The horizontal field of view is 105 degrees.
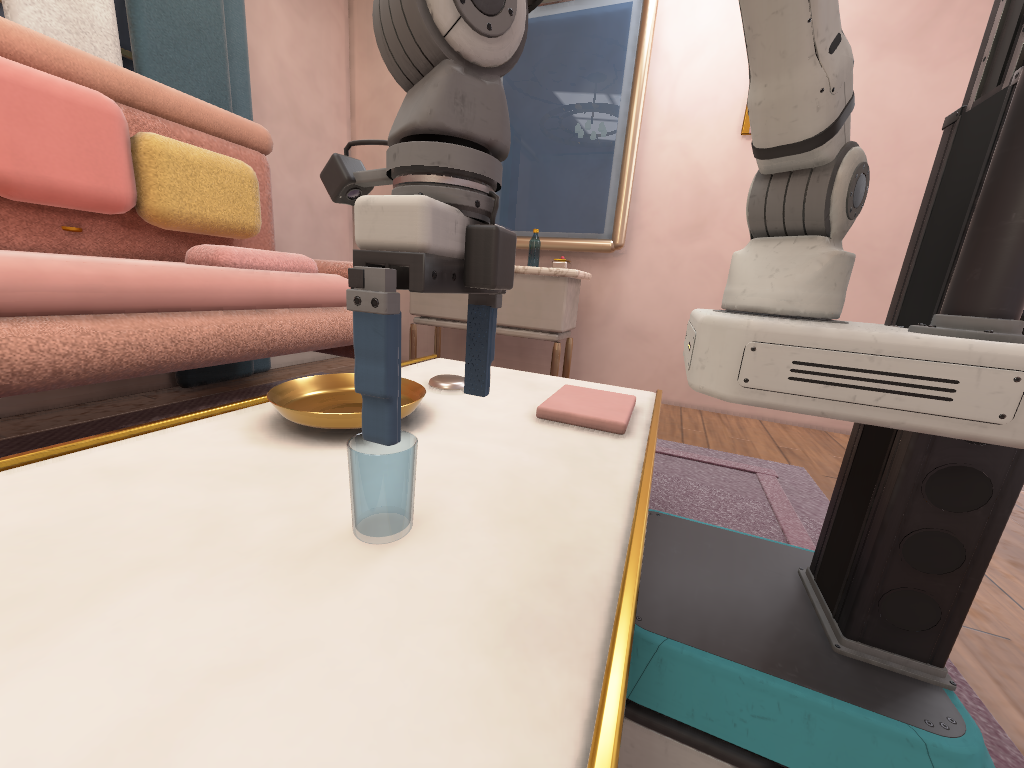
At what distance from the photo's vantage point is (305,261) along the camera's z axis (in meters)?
1.795

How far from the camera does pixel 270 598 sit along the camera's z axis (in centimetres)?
36.0

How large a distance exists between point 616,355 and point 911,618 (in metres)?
2.426

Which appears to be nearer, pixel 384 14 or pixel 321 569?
pixel 384 14

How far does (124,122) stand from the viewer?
146.4 cm

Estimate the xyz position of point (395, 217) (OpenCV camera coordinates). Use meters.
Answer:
(-0.059, -0.084, 0.200)

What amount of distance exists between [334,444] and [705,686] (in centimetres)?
65.3

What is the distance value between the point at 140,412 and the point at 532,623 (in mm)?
2360

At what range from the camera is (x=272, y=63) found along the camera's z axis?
2.643m

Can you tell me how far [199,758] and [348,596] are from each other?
137mm

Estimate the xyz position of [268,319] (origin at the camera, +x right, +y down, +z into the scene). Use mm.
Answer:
(-960, -254, 1562)

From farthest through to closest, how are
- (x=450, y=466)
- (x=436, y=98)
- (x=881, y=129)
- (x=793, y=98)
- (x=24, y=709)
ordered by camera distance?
(x=881, y=129), (x=450, y=466), (x=793, y=98), (x=24, y=709), (x=436, y=98)

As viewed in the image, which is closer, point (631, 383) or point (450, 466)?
point (450, 466)

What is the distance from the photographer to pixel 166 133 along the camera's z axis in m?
1.701

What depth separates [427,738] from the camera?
0.260 meters

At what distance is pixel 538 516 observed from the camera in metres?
0.521

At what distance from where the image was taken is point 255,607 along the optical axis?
34.9 centimetres

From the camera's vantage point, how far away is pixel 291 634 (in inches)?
12.84

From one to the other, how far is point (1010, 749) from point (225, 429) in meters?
1.511

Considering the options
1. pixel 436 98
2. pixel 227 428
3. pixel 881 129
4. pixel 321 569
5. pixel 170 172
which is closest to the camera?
pixel 436 98

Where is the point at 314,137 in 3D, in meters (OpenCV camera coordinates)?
(-1.504, -1.878, 3.017)

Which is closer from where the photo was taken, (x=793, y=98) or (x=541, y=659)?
(x=541, y=659)

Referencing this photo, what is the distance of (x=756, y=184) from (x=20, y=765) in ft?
2.752
